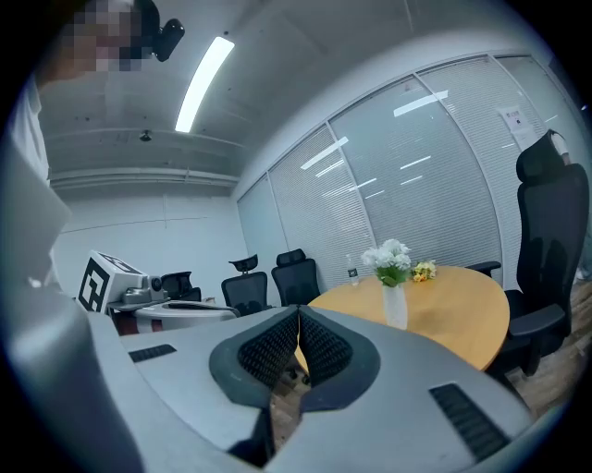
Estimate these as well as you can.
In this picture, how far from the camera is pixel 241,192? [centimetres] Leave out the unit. 248.3
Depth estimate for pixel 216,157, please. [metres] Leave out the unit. 2.557
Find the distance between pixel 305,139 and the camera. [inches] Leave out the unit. 59.7
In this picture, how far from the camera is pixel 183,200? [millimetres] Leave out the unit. 2141
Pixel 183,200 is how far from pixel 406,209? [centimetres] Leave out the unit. 326.1
